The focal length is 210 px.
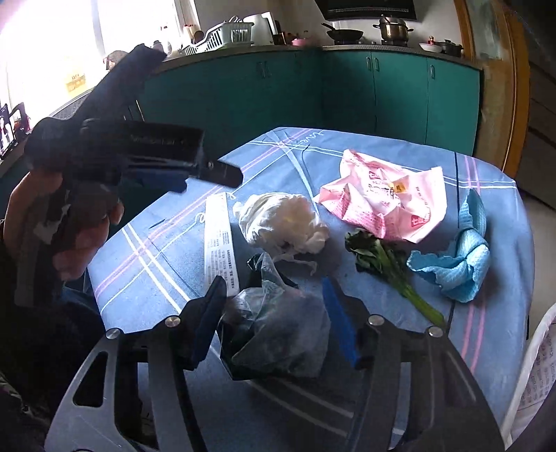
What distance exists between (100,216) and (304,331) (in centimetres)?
14.8

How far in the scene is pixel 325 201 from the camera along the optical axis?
20.7 centimetres

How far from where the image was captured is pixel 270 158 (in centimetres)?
35.7

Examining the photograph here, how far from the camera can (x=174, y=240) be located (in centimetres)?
23.7

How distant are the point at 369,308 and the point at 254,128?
105.3cm

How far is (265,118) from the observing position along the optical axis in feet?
3.457

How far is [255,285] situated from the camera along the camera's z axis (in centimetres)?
12.4

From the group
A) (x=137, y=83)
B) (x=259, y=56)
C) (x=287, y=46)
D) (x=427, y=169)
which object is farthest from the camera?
(x=287, y=46)

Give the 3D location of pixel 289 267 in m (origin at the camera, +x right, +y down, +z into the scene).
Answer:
(0.012, 0.036, 0.180)

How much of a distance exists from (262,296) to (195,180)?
0.300m

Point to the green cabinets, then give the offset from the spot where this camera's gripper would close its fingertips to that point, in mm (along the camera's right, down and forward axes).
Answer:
(347, 90), offset (562, -1086, 1232)

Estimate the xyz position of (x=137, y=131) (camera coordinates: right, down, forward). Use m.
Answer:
(-0.076, -0.051, 0.091)

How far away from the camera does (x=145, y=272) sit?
0.671 feet

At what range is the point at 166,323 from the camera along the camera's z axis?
0.072m

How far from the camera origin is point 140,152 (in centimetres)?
9.3

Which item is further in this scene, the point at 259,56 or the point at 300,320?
the point at 259,56

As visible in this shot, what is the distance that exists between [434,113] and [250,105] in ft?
4.245

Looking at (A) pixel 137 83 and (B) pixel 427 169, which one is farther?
(B) pixel 427 169
